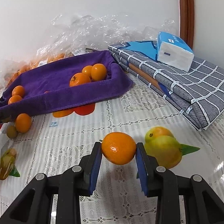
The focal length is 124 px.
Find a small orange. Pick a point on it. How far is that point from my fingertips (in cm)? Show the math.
Where the fingertips would meet: at (119, 148), depth: about 12.9 cm
Small orange: at (119, 148), depth: about 10.1 cm
Forward = object depth - fingertip depth = 10.1 - 12.9 = -2.8 cm
Right of the fingertips: about -0.1 cm
Down from the fingertips: about -0.8 cm
Straight-line distance = sqrt(forward^2 + right^2 + down^2) = sqrt((-2.8)^2 + (-0.1)^2 + (-0.8)^2) = 2.9 cm
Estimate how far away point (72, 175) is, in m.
0.069
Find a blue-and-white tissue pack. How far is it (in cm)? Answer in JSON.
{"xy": [174, 53], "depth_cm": 24.4}
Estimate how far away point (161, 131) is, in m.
0.161
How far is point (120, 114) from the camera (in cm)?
19.2
